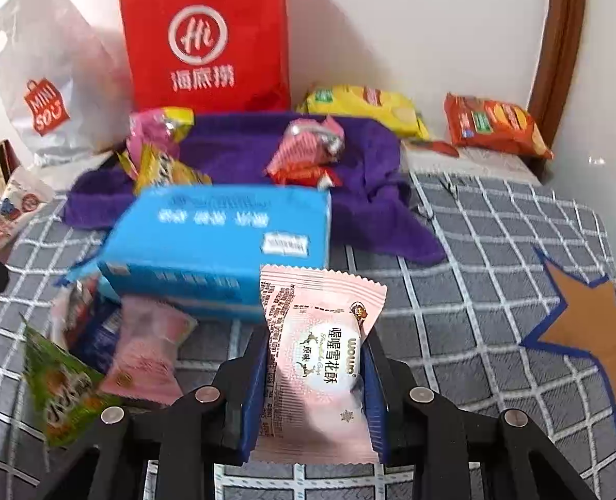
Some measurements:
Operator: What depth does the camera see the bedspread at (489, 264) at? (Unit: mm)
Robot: about 250 mm
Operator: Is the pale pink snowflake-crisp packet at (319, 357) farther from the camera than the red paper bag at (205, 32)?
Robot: no
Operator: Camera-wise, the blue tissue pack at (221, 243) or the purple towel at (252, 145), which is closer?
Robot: the blue tissue pack
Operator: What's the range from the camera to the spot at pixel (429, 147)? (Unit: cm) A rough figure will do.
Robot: about 42 cm
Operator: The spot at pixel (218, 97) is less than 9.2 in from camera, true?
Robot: no
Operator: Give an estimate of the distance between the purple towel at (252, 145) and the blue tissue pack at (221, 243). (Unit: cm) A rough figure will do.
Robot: about 24 cm
